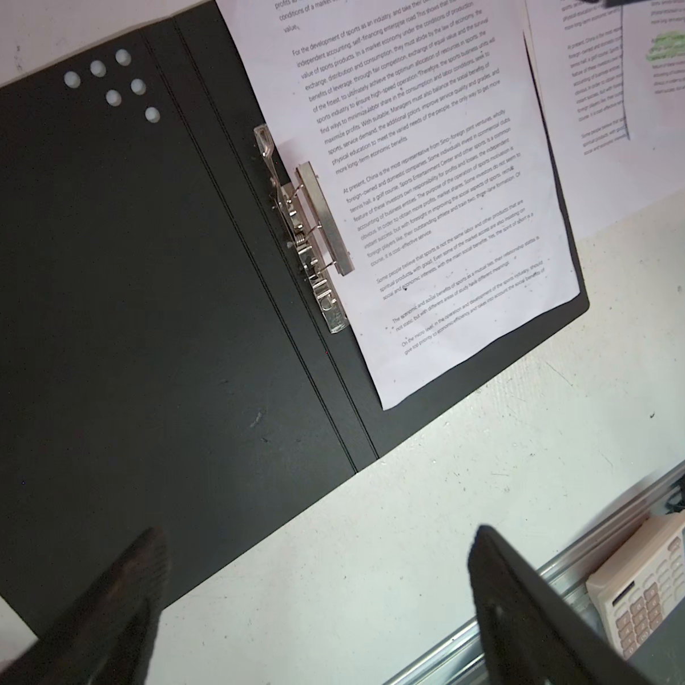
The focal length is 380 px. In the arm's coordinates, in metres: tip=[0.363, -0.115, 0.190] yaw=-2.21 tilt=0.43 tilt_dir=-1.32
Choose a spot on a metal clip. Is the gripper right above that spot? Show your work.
Metal clip: at (313, 237)
Where the gripper would land: (235, 381)
Offset right in the image ~ 0.053 m
Offset up in the image ~ 0.091 m
Image right, in the arm's axes = (cos(yaw), sin(yaw)) = (cos(-2.21), sin(-2.21)) = (-0.597, -0.803)
Image up, in the arm's axes = (-sin(yaw), cos(yaw)) = (0.803, -0.597)
Move = offset right * image right + offset up * image up = 0.053 * (-0.597, -0.803) + 0.091 * (0.803, -0.597) = (0.041, -0.097) m
New position = tip + move = (0.363, -0.115) + (0.041, -0.097) = (0.404, -0.212) m
Length of the move = sqrt(0.041**2 + (-0.097)**2) = 0.105 m
Lined up (within 0.02 m)? 0.105 >= 0.02, so no
